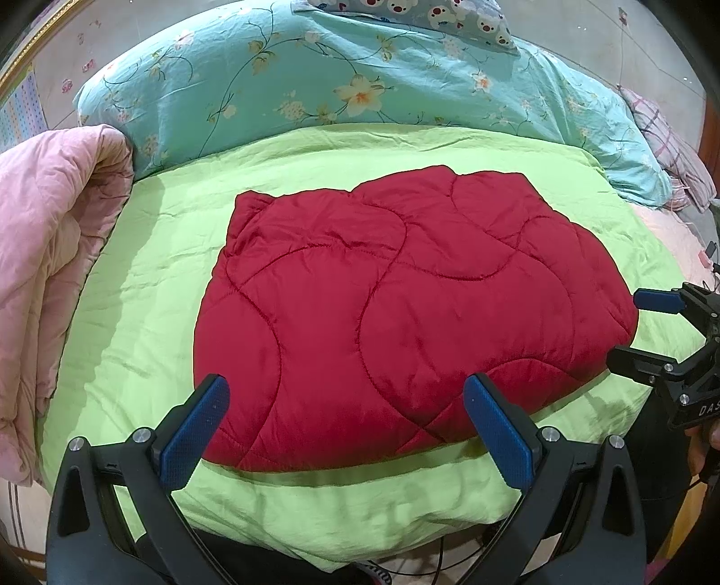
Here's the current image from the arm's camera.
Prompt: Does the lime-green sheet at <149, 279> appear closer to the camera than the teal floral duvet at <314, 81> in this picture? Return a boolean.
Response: True

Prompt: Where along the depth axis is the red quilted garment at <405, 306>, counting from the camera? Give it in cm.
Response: 20.3 cm.

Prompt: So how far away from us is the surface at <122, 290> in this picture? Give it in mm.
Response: 351 mm.

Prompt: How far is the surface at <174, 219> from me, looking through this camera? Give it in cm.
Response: 44.3 cm.

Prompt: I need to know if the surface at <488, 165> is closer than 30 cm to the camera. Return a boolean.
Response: False

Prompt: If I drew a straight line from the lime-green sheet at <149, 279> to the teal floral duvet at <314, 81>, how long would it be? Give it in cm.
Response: 49.3 cm.

